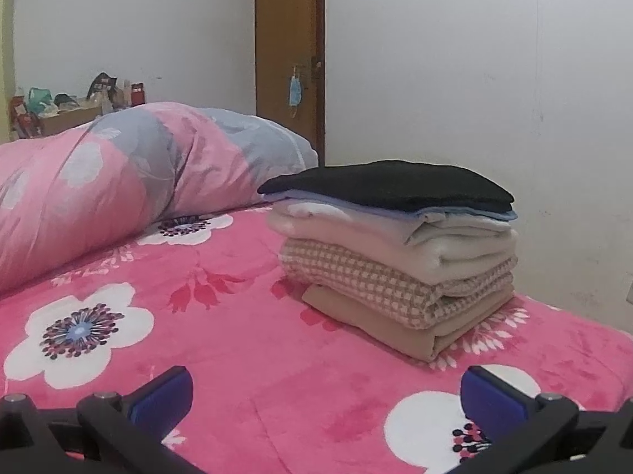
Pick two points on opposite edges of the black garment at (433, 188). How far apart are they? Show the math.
True size ≈ 30.4 cm
Edge pixels: (287, 174), (513, 197)
Size in the image = sqrt((513 - 287)^2 + (197 - 174)^2) = 227 px
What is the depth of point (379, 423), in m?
0.390
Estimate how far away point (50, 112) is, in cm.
170.8
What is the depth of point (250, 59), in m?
2.450
